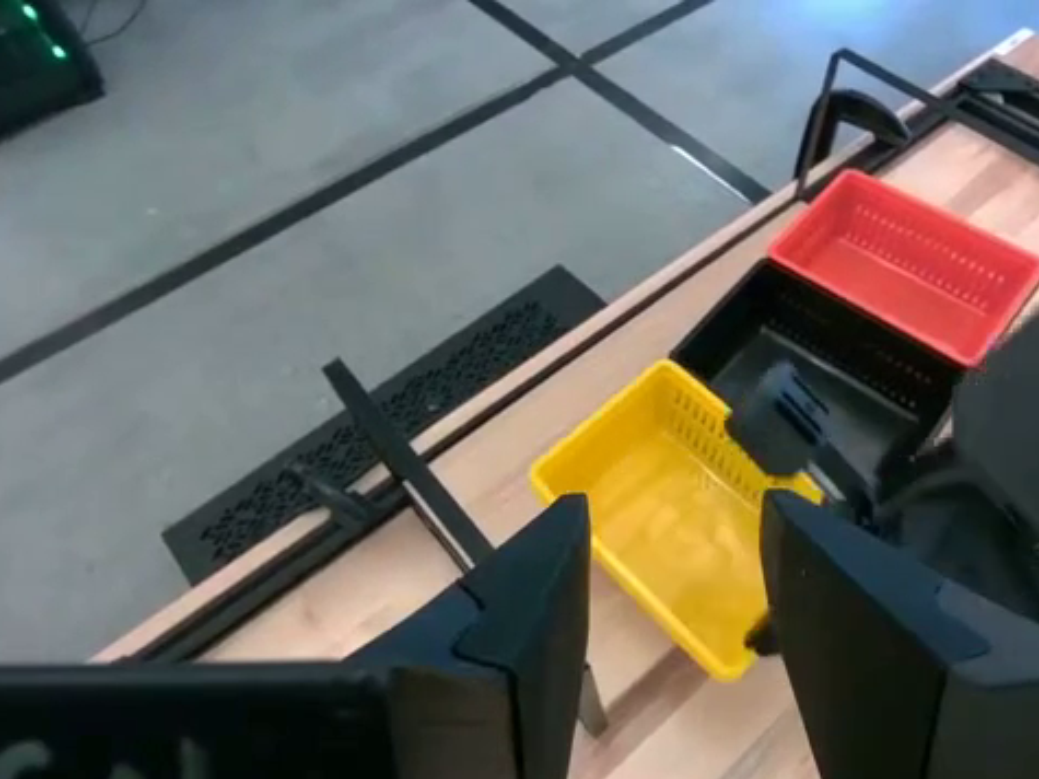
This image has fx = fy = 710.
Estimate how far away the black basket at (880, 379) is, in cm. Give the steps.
Physical span ≈ 16.9 cm
Opposite edges: (712, 313), (930, 432)
Apparent span = sqrt((930 - 712)^2 + (432 - 313)^2) = 248 px
Depth = focal length * physical span / apparent span = 710 * 16.9 / 248 = 48.4 cm
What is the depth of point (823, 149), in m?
0.735
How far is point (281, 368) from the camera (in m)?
1.628
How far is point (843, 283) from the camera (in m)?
0.539
